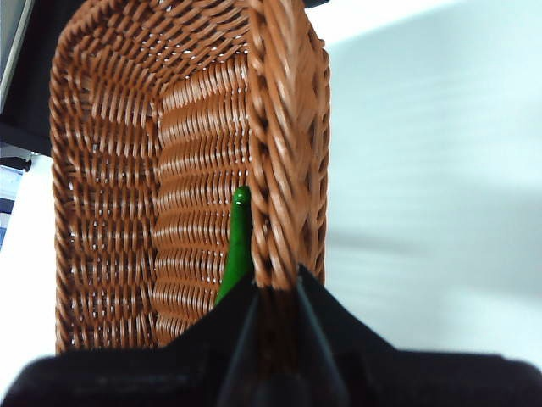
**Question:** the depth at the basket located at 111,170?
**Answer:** 25.2 centimeters.

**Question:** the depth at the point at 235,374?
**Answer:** 8.1 centimeters.

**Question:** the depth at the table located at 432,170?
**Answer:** 28.8 centimeters.

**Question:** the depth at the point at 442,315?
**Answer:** 26.0 centimeters.

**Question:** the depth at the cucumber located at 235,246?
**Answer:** 15.9 centimeters.

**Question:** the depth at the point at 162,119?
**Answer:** 26.3 centimeters.

